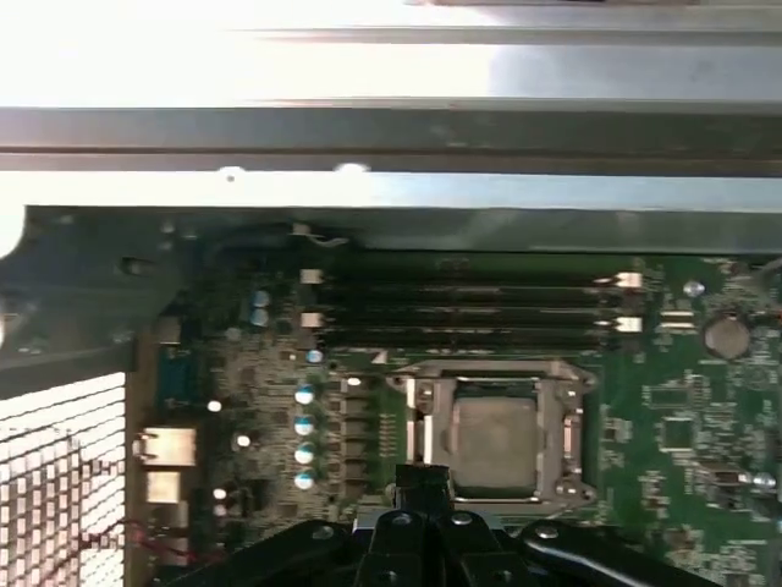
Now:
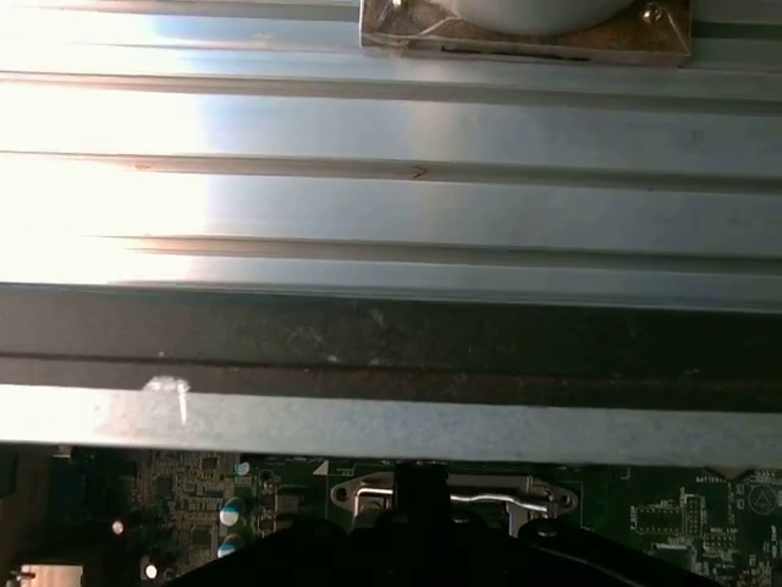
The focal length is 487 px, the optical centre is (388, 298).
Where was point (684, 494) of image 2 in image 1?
[690, 375]
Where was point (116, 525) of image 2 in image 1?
[213, 404]
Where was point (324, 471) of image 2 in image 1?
[381, 360]
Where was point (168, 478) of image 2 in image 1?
[250, 369]
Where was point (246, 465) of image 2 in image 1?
[318, 354]
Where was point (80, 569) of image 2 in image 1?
[193, 431]
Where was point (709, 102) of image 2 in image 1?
[714, 34]
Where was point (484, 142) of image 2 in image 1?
[510, 79]
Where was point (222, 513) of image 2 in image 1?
[298, 395]
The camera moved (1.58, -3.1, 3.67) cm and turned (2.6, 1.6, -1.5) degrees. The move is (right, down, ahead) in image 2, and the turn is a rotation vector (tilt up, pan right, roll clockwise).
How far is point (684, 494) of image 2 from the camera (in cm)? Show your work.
Match in image 1: (690, 375)
Lens distortion: small
Corrected for the turn = (690, 375) rotated by (-2.6, -1.6, 1.5) degrees = (672, 404)
Shift in y = 404 - 494 = -90 px
Pixels from centre = 404 - 298 = 106 px
Depth = (focal length · move down - pixels from centre · move ahead) / shift = (487 · (-3.1) - 106 · 3.67) / (-90) = (-1509.7 - 389.02) / (-90) = -1898.72 / (-90) = 21.1 cm
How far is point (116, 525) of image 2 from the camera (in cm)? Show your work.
Match in image 1: (213, 404)
Lens distortion: small
Corrected for the turn = (213, 404) rotated by (-2.6, -1.6, 1.5) degrees = (192, 424)
Shift in y = 424 - 525 = -101 px
Pixels from centre = 424 - 298 = 126 px
Depth = (focal length · move down - pixels from centre · move ahead) / shift = (487 · (-3.1) - 126 · 3.67) / (-101) = (-1509.7 - 462.42) / (-101) = -1972.12 / (-101) = 19.5 cm
